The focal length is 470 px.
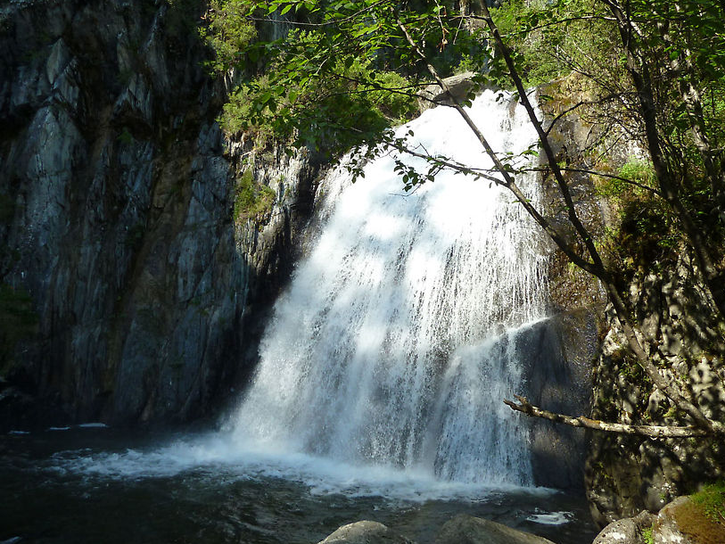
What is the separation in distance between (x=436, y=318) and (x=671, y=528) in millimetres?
6654

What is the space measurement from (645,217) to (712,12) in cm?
423

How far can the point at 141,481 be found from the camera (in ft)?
29.6

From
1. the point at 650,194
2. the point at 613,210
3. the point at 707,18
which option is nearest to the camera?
the point at 707,18

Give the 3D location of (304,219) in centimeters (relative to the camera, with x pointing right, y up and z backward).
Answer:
(-191, 171, -1521)

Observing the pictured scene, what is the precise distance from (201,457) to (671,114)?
1066 cm

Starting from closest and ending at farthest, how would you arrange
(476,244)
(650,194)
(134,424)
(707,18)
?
(707,18)
(650,194)
(476,244)
(134,424)

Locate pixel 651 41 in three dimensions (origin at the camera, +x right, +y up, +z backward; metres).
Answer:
(2.05, 1.63, -3.34)

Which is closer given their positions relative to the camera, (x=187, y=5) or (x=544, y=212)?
(x=544, y=212)

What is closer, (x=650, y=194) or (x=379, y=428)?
(x=650, y=194)

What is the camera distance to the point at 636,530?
13.9 feet

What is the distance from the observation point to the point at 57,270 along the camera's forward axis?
14.6 m

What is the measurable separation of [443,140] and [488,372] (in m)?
9.43

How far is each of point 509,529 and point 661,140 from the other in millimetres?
4103

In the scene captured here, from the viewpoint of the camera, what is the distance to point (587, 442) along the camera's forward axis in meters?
7.21

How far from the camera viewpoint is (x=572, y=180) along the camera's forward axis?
10.3m

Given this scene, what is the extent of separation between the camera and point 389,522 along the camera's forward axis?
7.00 m

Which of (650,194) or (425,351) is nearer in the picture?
(650,194)

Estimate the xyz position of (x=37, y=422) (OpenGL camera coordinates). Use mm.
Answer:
(-9641, -4448, -13588)

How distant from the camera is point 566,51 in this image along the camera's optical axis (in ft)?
36.2

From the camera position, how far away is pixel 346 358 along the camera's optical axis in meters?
11.4

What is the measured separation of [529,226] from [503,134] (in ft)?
14.9

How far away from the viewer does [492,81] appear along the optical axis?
13.5 ft
